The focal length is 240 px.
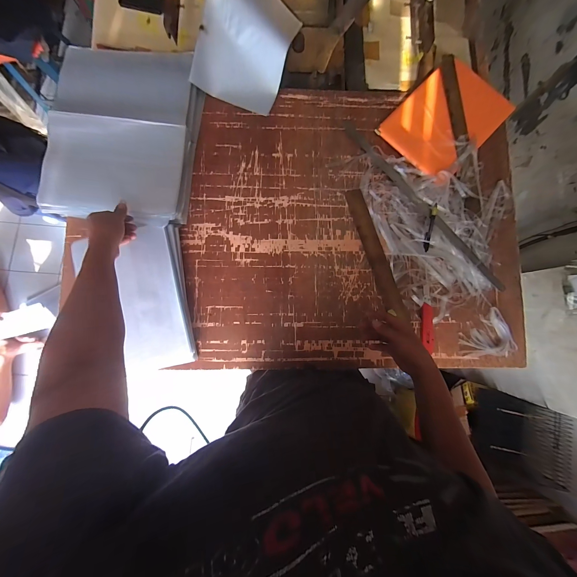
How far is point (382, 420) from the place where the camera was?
32.1 centimetres

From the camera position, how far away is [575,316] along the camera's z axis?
0.725 meters

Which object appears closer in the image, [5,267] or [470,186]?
[470,186]

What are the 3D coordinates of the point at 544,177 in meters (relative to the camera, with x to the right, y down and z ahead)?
(1.067, -0.461, 1.018)

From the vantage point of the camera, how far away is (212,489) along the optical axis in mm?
197

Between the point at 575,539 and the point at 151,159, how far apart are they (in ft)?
5.510

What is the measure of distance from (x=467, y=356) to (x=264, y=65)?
37.21 inches

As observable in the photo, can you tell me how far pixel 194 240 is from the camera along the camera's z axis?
25.47 inches

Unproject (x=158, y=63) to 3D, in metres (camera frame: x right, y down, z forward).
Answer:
(-0.326, -0.565, 0.613)

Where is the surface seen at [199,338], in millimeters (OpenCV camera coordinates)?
(-228, 128, 623)

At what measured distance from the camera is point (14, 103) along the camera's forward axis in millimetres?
1321

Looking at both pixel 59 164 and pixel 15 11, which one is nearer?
pixel 59 164

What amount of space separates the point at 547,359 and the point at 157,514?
1.137m

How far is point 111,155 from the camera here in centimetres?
61.0

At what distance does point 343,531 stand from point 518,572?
0.376 feet

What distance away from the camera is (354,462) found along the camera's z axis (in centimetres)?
24.0

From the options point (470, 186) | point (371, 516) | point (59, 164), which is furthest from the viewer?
point (470, 186)

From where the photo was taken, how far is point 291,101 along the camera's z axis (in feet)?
2.310

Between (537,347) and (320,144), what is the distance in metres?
0.976

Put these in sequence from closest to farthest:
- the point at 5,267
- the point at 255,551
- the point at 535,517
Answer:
the point at 255,551
the point at 535,517
the point at 5,267

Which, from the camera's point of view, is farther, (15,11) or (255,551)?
(15,11)

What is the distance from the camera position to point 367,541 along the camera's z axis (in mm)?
167

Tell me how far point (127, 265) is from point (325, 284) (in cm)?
50.6
